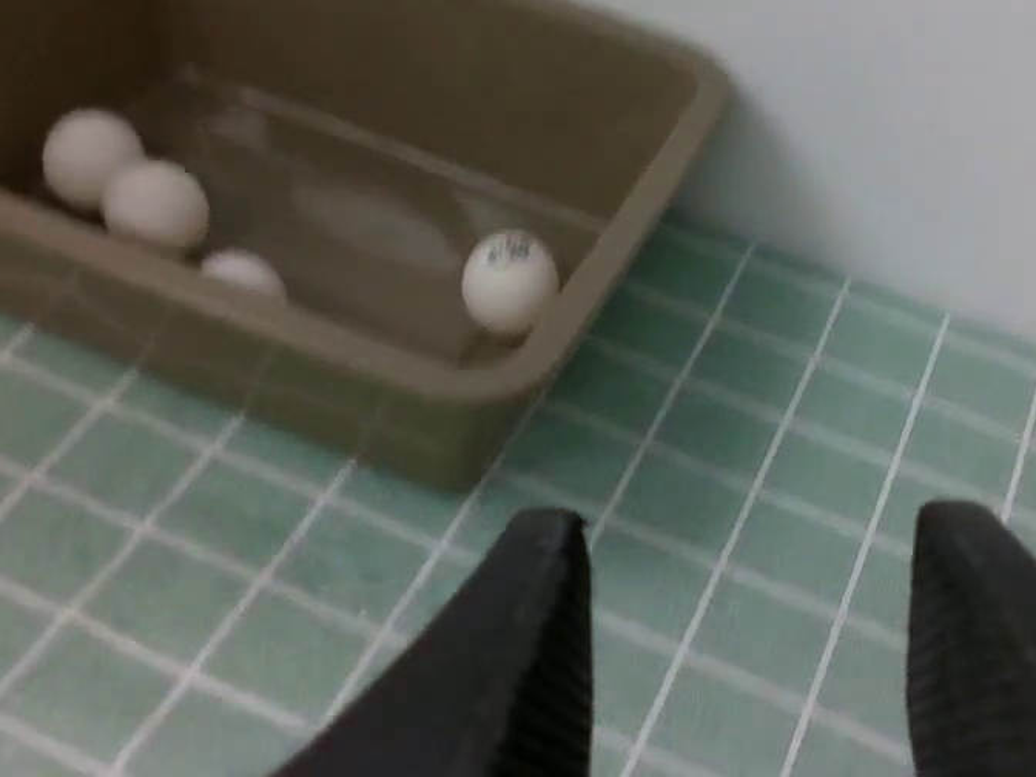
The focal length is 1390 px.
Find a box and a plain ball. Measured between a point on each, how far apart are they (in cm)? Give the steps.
Box: pixel (401, 108), depth ≈ 65.7 cm
Plain ball: pixel (93, 147), depth ≈ 59.8 cm
Gap in the image plane ≈ 12.0 cm
Depth gap = 65.7 - 59.8 = 5.9 cm
Distance = sqrt(gap in the image plane^2 + depth gap^2) = sqrt(12.0^2 + 5.9^2) = 13.4 cm
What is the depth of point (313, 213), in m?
0.640
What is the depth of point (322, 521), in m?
0.539
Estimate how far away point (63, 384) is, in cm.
56.7
